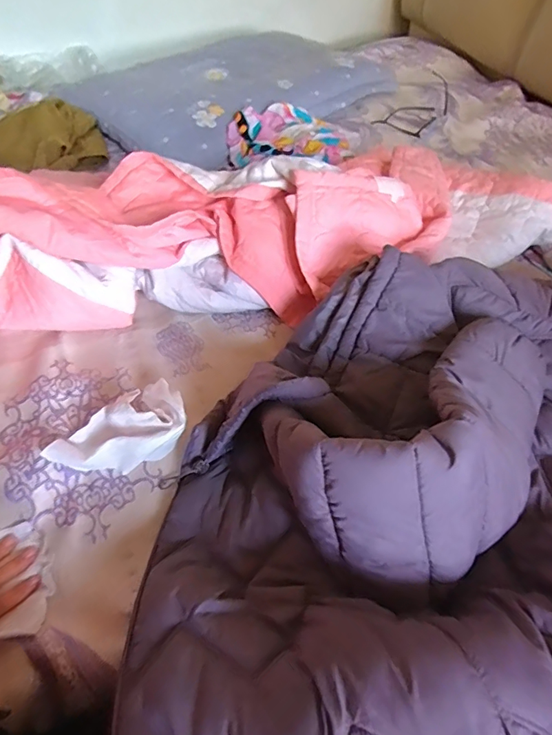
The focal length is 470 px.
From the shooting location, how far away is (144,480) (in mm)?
543

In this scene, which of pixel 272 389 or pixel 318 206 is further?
pixel 318 206

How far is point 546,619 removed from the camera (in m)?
0.367

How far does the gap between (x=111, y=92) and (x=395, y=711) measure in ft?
3.757

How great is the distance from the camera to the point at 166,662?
35.2 cm

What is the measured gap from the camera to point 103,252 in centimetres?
61.1

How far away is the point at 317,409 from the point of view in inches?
18.39

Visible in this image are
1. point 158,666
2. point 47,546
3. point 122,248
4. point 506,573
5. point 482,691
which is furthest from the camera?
point 122,248

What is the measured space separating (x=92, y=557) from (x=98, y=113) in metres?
0.876

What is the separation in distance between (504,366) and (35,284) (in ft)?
1.895

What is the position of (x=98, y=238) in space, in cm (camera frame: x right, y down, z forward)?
(-22.8, -16.6, 60.2)

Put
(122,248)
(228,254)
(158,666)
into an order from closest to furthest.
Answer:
(158,666), (122,248), (228,254)

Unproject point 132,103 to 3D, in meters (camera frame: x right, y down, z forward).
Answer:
(-0.296, -0.545, 0.970)

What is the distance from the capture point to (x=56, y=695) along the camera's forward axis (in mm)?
409

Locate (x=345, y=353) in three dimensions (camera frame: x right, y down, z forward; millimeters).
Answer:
(87, -18, 586)

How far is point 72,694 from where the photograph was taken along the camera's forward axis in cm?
40.2

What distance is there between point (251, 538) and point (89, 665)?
6.96 inches

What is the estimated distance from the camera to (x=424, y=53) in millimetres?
1334

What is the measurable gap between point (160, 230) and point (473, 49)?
121.1 centimetres

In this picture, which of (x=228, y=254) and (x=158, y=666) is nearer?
(x=158, y=666)

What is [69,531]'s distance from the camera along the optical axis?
0.508m

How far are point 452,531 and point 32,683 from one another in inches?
15.18

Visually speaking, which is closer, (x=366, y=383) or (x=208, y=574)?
(x=208, y=574)
